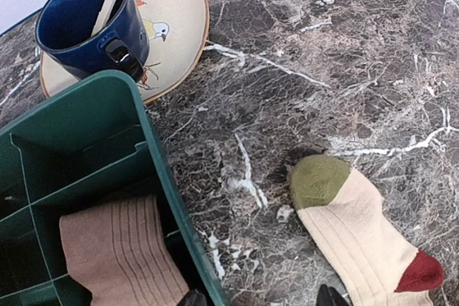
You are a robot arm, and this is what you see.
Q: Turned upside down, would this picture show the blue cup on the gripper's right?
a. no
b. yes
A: b
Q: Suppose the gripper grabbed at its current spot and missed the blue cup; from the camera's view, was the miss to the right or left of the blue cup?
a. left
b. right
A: b
